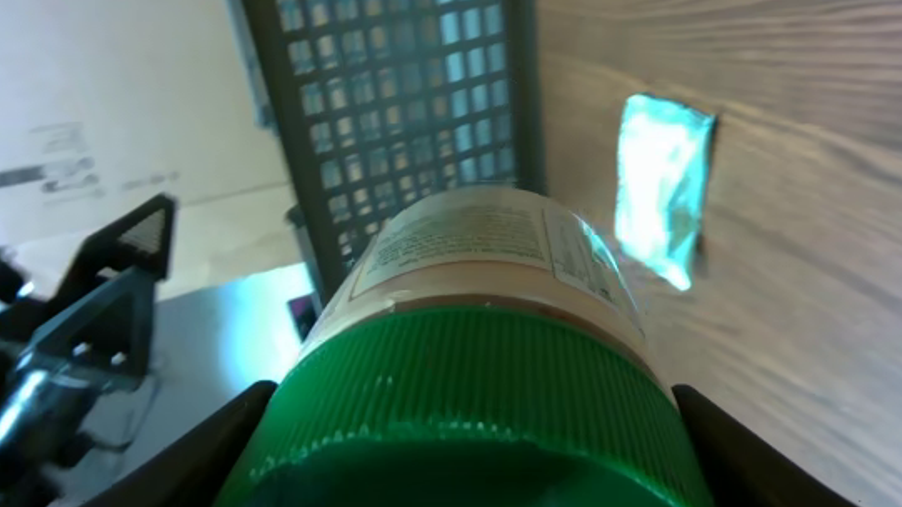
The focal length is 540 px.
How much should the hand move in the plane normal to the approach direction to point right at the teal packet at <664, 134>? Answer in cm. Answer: right 12.6 cm and down 3.5 cm
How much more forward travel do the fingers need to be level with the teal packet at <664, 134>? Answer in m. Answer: 0.293 m
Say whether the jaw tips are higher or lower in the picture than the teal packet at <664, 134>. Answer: lower
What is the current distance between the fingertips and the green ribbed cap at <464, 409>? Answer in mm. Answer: 38 mm
